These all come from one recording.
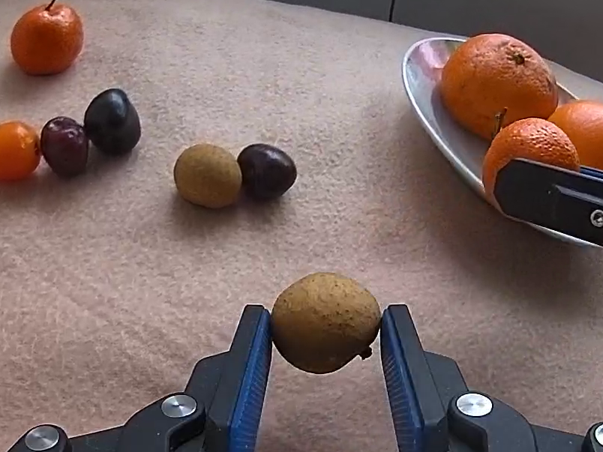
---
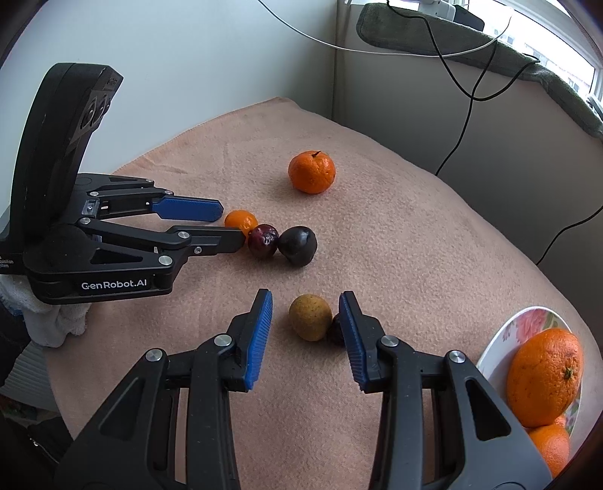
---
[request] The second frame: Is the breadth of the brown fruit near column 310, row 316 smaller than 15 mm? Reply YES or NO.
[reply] NO
